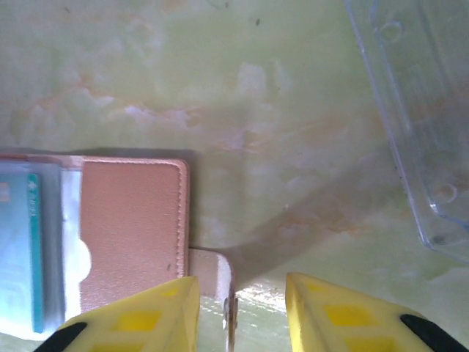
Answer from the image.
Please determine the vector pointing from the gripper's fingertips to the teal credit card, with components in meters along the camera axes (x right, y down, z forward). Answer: [-0.118, 0.022, 0.061]
